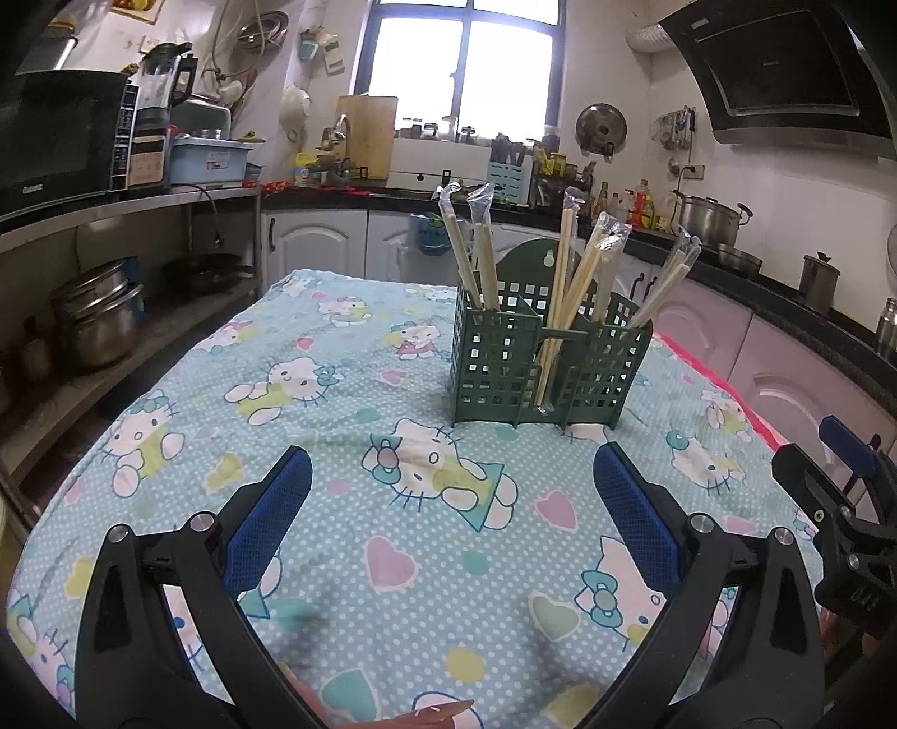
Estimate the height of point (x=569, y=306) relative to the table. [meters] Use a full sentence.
Relative to the table, the height of point (x=569, y=306) is 0.102 m.
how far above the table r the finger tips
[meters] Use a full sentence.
The tool tip's height over the table is 0.093 m.
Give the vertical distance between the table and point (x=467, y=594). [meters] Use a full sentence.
Relative to the table, the height of point (x=467, y=594) is 0.000 m.
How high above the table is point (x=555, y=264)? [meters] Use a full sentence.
Point (x=555, y=264) is 0.134 m above the table.
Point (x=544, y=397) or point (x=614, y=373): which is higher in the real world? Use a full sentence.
Of point (x=544, y=397) and point (x=614, y=373), point (x=614, y=373) is higher.
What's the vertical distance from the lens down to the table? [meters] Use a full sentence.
The lens's height over the table is 0.182 m.
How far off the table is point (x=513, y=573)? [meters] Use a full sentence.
Measured up from the table, point (x=513, y=573) is at 0.000 m.
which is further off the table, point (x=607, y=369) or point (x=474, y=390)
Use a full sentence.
The one that's higher is point (x=607, y=369).
